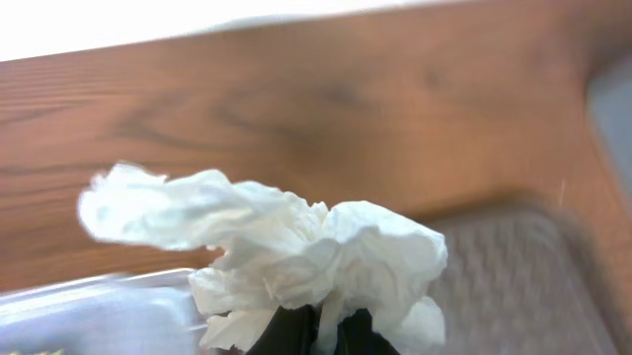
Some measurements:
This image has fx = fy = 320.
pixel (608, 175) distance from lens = 29.8 centimetres
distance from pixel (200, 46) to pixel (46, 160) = 18.6 centimetres
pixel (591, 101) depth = 32.4 centimetres
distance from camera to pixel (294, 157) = 30.4 centimetres
